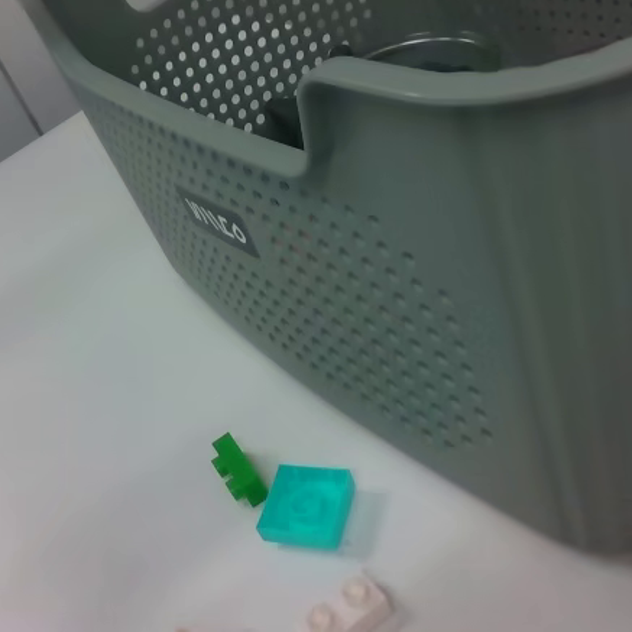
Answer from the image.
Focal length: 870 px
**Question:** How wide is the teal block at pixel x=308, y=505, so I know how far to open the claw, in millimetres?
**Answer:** Just about 33 mm.

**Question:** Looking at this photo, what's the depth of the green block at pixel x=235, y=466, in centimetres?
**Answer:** It's 37.5 cm away.

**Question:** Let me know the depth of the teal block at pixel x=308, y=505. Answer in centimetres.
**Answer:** Roughly 35.1 cm from the viewpoint.

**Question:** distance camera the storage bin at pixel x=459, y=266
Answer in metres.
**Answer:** 0.229 m, roughly.

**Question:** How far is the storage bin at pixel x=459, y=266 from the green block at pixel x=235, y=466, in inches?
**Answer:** 7.0 in or so.

